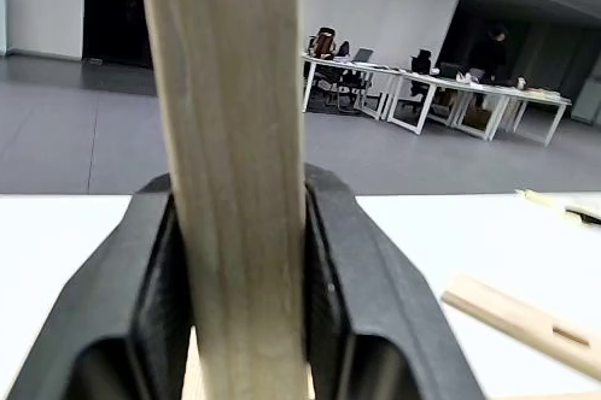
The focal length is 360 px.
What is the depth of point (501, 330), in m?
0.377
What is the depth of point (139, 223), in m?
0.069
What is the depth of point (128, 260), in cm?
6.2
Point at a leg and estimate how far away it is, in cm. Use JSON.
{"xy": [231, 164], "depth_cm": 6.9}
